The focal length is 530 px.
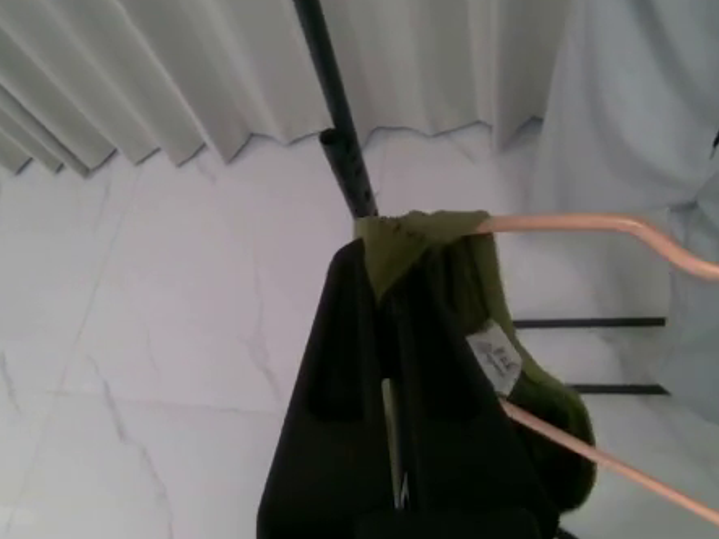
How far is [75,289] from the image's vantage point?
1.525m

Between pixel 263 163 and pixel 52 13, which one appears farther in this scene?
pixel 263 163

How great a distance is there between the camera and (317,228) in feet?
4.750

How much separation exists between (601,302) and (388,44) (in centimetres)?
77.7

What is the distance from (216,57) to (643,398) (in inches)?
50.27

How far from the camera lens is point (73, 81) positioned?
1.405 metres

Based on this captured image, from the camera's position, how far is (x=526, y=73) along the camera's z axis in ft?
4.178

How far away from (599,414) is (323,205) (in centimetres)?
85.1

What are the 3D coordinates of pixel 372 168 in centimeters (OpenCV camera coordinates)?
(3.5, -28.9, 150.1)

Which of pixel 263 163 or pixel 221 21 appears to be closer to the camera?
pixel 221 21

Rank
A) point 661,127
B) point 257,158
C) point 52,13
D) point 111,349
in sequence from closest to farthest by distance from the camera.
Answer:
point 661,127 < point 52,13 < point 111,349 < point 257,158

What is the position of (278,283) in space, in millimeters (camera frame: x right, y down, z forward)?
(-216, 36, 1388)

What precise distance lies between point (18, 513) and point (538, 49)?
65.02 inches

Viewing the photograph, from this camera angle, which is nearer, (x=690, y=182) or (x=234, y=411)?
(x=690, y=182)

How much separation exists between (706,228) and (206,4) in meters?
1.097

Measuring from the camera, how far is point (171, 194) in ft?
5.342

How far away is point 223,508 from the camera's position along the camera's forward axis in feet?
3.742

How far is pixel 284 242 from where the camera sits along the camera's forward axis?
144.7cm

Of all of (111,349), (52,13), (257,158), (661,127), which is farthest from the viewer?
(257,158)

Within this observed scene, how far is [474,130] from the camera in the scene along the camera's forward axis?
1.487 metres

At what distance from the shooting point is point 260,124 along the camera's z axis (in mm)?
1583

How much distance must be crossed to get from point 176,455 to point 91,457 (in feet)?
0.762

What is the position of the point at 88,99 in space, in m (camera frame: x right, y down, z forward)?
(-0.785, -0.493, 1.468)
